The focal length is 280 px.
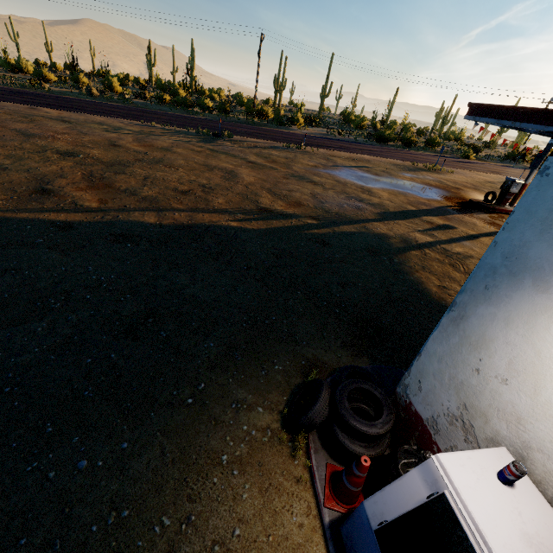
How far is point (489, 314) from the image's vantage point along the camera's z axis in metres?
2.30

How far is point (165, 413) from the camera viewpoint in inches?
143

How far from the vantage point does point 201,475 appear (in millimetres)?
3047

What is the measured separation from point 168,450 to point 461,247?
10945 millimetres

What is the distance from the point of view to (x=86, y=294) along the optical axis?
520 cm

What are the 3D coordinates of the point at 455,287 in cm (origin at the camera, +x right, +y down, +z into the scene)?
(491, 30, 758)

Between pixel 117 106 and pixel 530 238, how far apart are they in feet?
106

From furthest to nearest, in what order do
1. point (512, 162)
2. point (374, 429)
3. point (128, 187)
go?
1. point (512, 162)
2. point (128, 187)
3. point (374, 429)

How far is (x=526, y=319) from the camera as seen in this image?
2.02m

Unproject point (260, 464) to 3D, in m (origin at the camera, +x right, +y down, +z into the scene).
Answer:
(-0.19, 2.18, 3.21)

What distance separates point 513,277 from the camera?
213 centimetres

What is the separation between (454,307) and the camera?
263cm

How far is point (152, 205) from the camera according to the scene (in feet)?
30.1

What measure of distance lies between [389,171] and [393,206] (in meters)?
8.75

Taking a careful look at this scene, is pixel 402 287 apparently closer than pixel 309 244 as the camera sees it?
Yes

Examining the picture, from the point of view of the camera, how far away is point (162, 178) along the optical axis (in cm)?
1138

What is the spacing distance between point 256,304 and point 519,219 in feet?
14.2

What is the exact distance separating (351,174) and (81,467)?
18.0 m

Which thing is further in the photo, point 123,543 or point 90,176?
point 90,176

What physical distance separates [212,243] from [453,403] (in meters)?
6.46

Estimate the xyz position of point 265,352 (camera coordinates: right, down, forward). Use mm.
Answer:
(-182, 1274, 4660)

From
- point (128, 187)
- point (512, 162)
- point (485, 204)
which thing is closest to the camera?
point (128, 187)

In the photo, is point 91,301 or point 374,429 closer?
point 374,429
